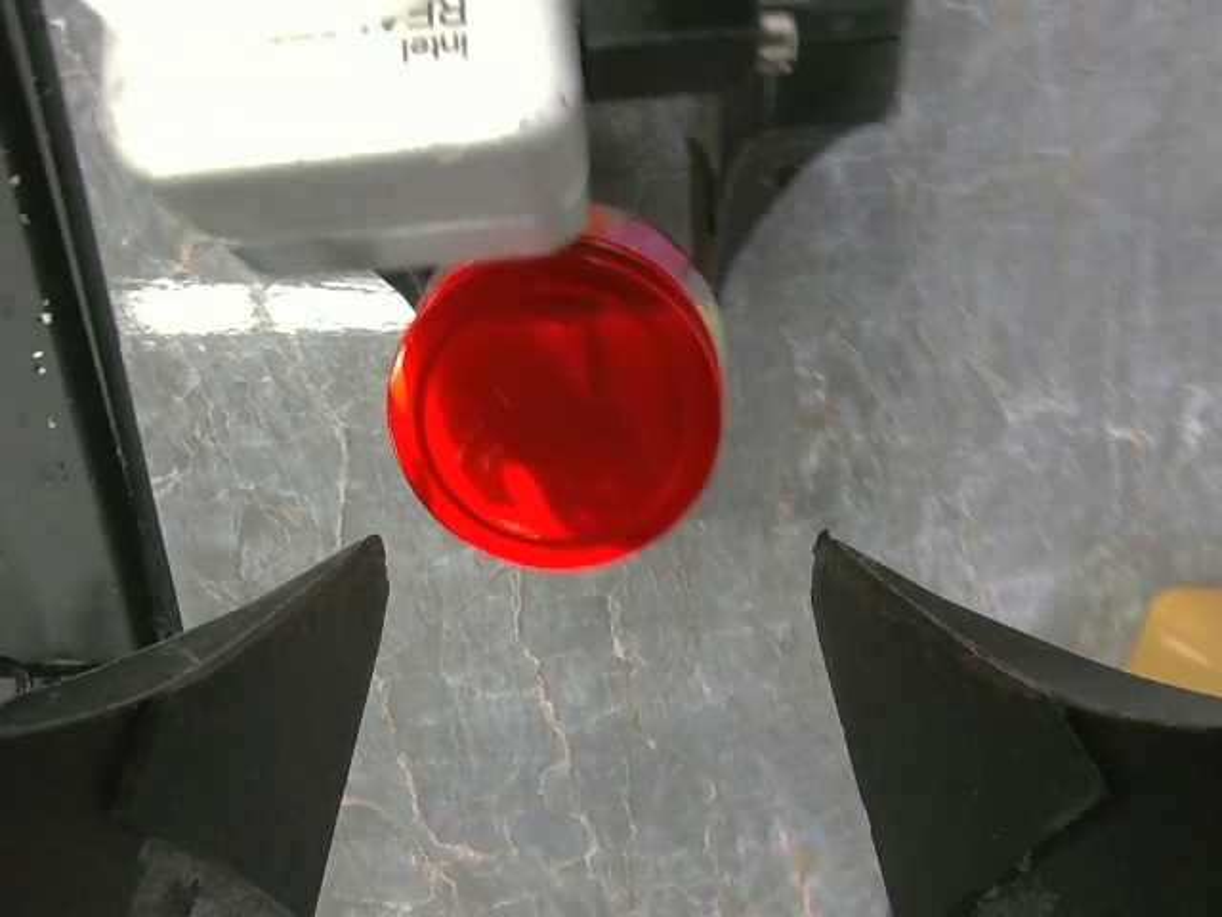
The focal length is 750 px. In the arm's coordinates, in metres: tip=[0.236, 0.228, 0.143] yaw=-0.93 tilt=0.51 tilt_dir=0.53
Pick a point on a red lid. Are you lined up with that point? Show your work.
Red lid: at (558, 377)
Where the gripper would land: (598, 564)
Error right in the picture ≈ -0.006 m
Error up in the picture ≈ 0.038 m
Picture right, in the arm's axes = (cos(yaw), sin(yaw)) = (cos(-0.93), sin(-0.93)) = (0.598, -0.802)
Picture up, in the arm's axes = (-sin(yaw), cos(yaw)) = (0.802, 0.598)
Move = error right × picture right + error up × picture up = -0.006 × (0.598, -0.802) + 0.038 × (0.802, 0.598) = (0.027, 0.028) m
New position = tip + move = (0.236, 0.228) + (0.027, 0.028) = (0.263, 0.256) m
Length of the move = √(0.027² + 0.028²) = 0.039 m
Lined up (within 0.02 m)? 0.039 ≥ 0.02, so no
